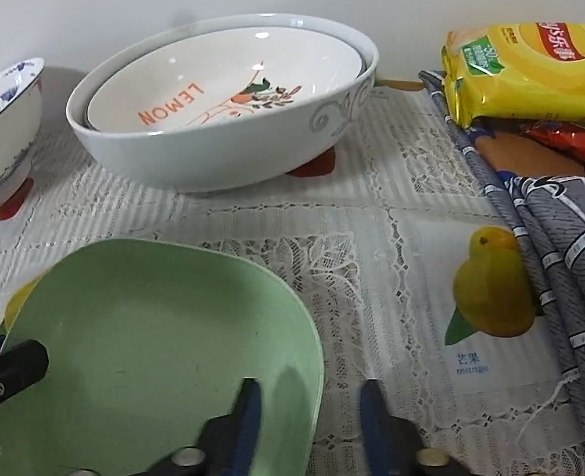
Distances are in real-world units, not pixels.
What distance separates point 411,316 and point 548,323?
77 mm

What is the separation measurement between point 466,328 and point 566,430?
74 mm

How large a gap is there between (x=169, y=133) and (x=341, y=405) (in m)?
0.132

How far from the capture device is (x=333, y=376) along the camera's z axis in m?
0.139

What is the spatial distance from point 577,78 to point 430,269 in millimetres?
188

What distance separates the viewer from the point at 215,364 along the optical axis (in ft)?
0.464

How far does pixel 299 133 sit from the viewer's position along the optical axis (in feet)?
0.529

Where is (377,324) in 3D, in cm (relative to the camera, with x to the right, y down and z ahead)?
(3.8, 3.8, 15.3)

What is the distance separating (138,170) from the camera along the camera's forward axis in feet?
0.561

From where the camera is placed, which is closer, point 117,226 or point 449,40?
point 117,226

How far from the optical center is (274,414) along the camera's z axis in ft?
0.402

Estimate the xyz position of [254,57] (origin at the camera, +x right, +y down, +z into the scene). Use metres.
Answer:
(-0.032, -0.149, 0.267)

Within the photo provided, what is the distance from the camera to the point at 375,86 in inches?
11.81

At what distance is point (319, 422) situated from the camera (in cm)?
12.7

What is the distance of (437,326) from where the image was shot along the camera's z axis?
0.151m

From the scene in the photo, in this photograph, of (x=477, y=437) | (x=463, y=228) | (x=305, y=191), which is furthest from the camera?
(x=305, y=191)

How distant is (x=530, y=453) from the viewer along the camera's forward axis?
0.356 ft

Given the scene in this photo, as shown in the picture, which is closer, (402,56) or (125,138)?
(125,138)

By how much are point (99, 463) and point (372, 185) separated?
0.207 metres

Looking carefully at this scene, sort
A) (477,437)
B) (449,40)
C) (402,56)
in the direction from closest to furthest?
(477,437), (449,40), (402,56)

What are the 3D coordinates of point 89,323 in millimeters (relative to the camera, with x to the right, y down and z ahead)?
(-98, 37, 149)

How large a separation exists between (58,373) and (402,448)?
152 mm
